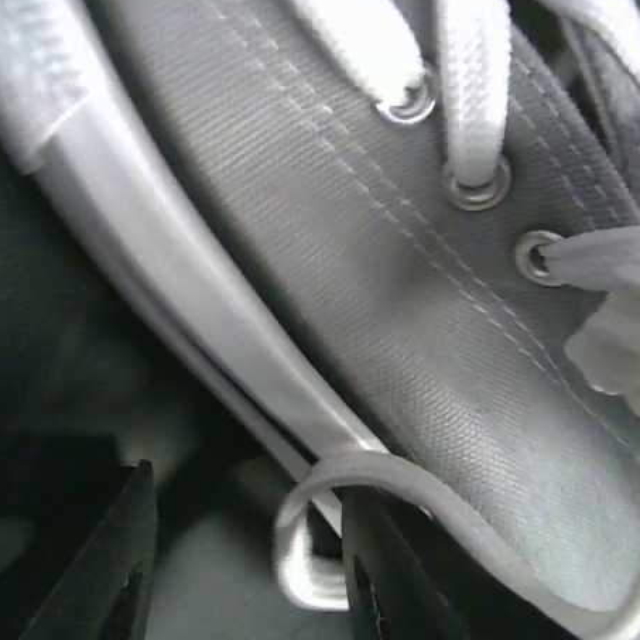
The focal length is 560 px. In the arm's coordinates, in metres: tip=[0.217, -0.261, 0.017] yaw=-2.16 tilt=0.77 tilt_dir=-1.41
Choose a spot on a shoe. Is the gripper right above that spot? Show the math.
Shoe: at (344, 187)
Spot straight below the gripper: (213, 481)
Error right in the image ≈ 0.010 m
Error up in the image ≈ 0.052 m
Image right, in the arm's axes = (cos(yaw), sin(yaw)) = (cos(-2.16), sin(-2.16)) = (-0.556, -0.831)
Image up, in the arm's axes = (-sin(yaw), cos(yaw)) = (0.831, -0.556)
Move = error right · image right + error up · image up = 0.010 · (-0.556, -0.831) + 0.052 · (0.831, -0.556) = (0.038, -0.037) m
Target = tip + move = (0.217, -0.261) + (0.038, -0.037) = (0.255, -0.298) m
Length of the move = √(0.038² + (-0.037)²) = 0.053 m
Lined up (within 0.02 m)? 0.053 ≥ 0.02, so no
